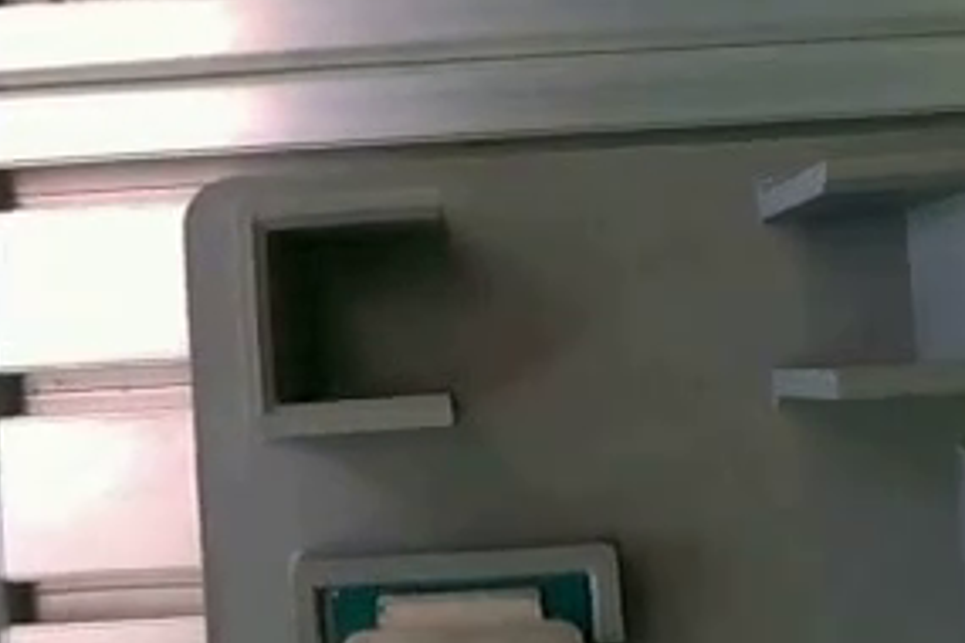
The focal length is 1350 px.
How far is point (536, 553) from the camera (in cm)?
23.7
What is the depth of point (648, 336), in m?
0.25
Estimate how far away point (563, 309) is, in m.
0.25
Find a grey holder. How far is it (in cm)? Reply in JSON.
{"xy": [915, 241], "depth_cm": 24.6}
